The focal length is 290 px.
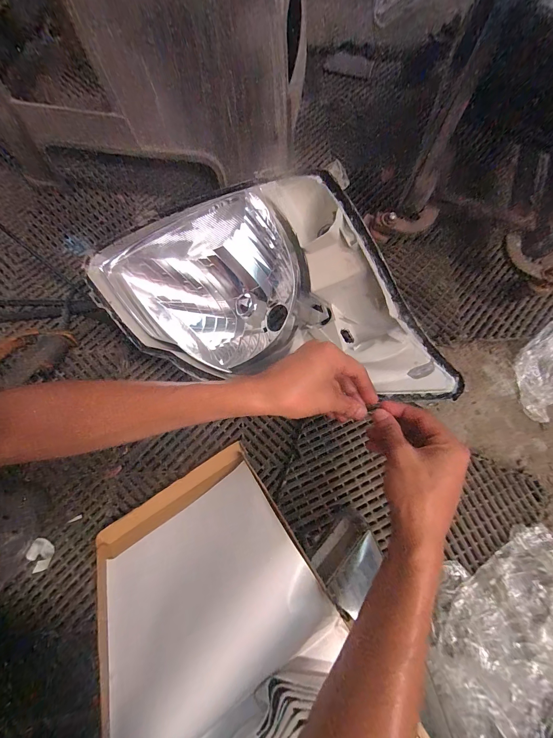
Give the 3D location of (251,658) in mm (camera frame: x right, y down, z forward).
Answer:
(-23, 265, 263)

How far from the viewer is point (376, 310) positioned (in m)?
0.36

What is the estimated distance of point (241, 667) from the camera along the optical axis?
0.26 m

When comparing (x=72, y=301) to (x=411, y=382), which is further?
(x=72, y=301)

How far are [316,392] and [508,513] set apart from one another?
403 mm

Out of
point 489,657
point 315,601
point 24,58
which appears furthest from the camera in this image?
point 24,58

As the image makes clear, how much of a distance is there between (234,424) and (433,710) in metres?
0.46

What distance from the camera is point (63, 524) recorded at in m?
0.42

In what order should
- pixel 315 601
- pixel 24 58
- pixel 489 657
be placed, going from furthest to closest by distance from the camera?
1. pixel 24 58
2. pixel 489 657
3. pixel 315 601

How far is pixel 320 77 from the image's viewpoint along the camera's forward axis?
0.67 meters

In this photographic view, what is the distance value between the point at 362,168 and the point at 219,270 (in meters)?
0.40

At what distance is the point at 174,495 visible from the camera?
0.42 m

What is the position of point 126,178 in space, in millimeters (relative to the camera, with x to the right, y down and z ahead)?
(-275, -350, 530)

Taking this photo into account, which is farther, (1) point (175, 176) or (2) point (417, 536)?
(1) point (175, 176)

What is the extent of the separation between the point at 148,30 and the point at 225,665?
710mm

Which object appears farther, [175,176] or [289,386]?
[175,176]

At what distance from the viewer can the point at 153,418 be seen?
272 mm

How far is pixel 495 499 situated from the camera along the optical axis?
0.45m

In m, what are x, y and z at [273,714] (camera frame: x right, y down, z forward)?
(-0.003, 0.311, 0.259)

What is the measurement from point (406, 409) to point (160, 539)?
1.174 ft

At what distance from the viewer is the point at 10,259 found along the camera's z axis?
0.51 meters

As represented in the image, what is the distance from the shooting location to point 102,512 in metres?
0.43

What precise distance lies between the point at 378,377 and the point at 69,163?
63.9 cm
